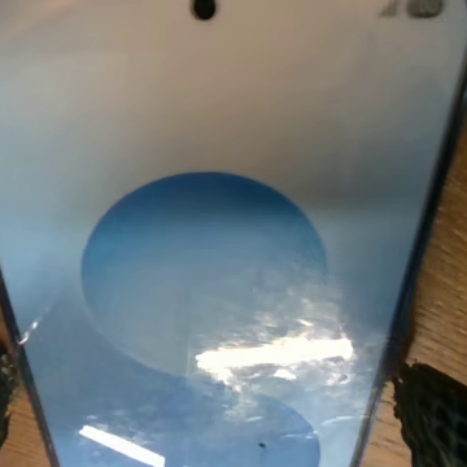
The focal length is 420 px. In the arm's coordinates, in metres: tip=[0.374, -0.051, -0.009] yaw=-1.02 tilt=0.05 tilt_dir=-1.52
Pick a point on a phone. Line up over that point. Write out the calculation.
Phone: pixel (201, 142)
Where the gripper would land: (208, 383)
Offset right in the image: about -0.001 m
Offset up in the image: about 0.056 m
Image right, in the arm's axes = (cos(yaw), sin(yaw)) = (cos(-1.02), sin(-1.02)) = (0.523, -0.852)
Image up, in the arm's axes = (-sin(yaw), cos(yaw)) = (0.852, 0.523)
Move = offset right * image right + offset up * image up = -0.001 * (0.523, -0.852) + 0.056 * (0.852, 0.523) = (0.047, 0.030) m
Goal = tip + move = (0.374, -0.051) + (0.047, 0.030) = (0.421, -0.021) m
Distance to move = sqrt(0.047^2 + 0.030^2) = 0.056 m
Lined up already (within 0.02 m)? 0.056 >= 0.02, so no
